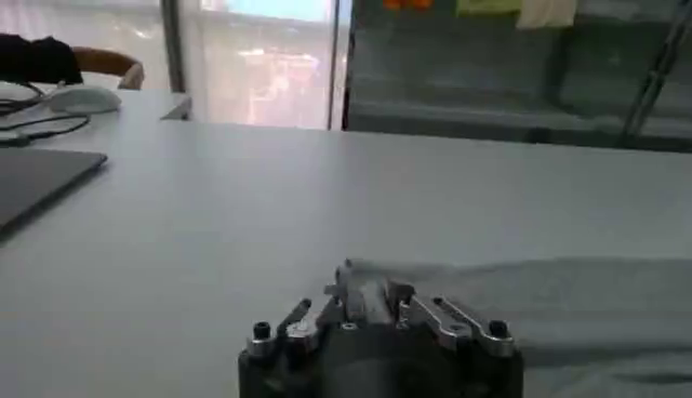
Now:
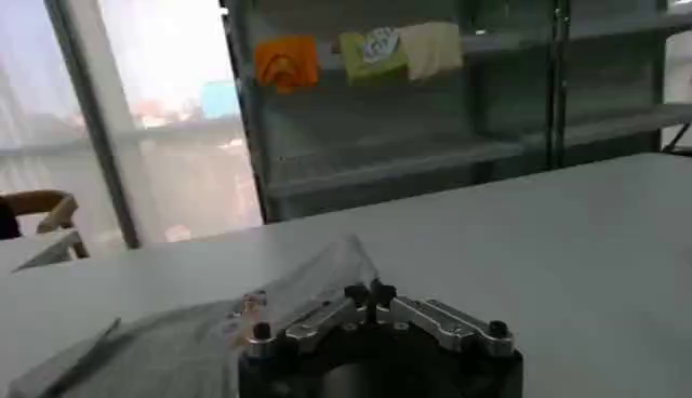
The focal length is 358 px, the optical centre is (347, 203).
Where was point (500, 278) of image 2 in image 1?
[644, 224]
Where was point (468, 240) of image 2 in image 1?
[599, 190]
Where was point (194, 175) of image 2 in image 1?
[256, 73]
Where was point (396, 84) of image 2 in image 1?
[484, 30]
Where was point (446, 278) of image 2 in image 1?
[594, 214]
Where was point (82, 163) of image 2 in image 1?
[148, 33]
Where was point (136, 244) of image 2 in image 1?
hidden
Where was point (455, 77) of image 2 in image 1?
[546, 39]
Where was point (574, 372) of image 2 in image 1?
out of view
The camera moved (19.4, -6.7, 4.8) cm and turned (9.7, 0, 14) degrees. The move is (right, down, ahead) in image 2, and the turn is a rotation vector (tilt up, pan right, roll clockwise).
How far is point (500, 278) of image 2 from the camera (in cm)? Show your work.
Match in image 1: (644, 224)
Lens distortion: small
Corrected for the turn = (644, 224) rotated by (-9.7, 0, -14) degrees = (650, 211)
Parallax in x = 650 − 500 = 150 px
Pixels from centre = 650 − 347 = 303 px
Depth = (focal length × move right − pixels from centre × move ahead) / parallax = (358 × 19.4 − 303 × 4.8) / 150 = (6945.2 − 1454.4) / 150 = 5490.8 / 150 = 36.6 cm
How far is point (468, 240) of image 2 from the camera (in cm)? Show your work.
Match in image 1: (599, 190)
Lens distortion: small
Corrected for the turn = (599, 190) rotated by (-9.7, 0, -14) degrees = (594, 190)
Parallax in x = 594 − 468 = 126 px
Pixels from centre = 594 − 347 = 247 px
Depth = (focal length × move right − pixels from centre × move ahead) / parallax = (358 × 19.4 − 247 × 4.8) / 126 = (6945.2 − 1185.6) / 126 = 5759.6 / 126 = 45.7 cm
